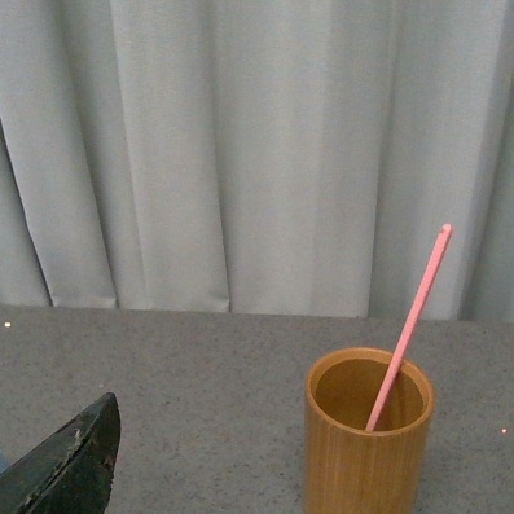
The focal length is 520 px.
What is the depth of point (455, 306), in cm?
63.7
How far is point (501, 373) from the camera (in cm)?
53.6
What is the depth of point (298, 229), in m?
0.576
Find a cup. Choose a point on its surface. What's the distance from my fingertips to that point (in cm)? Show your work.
Where the fingertips would meet: at (319, 407), depth ≈ 10.0 cm
Cup: at (360, 473), depth ≈ 31.3 cm
Ahead = object depth − fingertip depth = 31.3 − 10.0 = 21.3 cm
Right of the fingertips ≈ 4.2 cm
Down from the fingertips ≈ 8.8 cm
Total distance = √(ahead² + right² + down²) = √(21.3² + 4.2² + 8.8²) = 23.4 cm
